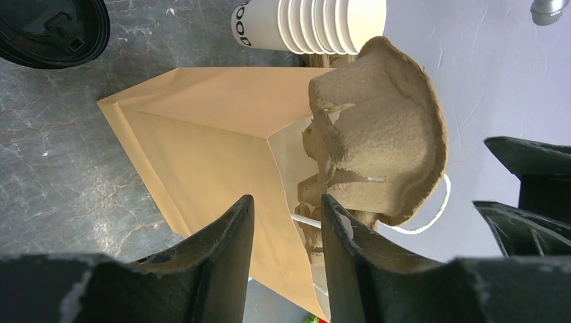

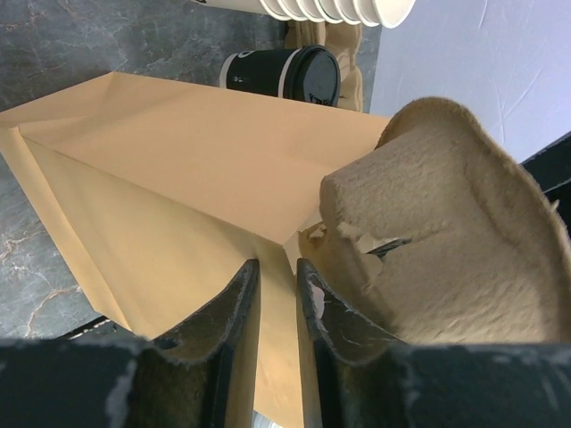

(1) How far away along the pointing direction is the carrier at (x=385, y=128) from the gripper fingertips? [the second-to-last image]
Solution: approximately 1.7 cm
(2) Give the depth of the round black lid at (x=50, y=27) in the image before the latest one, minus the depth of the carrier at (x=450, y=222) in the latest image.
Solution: 12.9 cm
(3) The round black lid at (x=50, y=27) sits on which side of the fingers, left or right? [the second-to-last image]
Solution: left
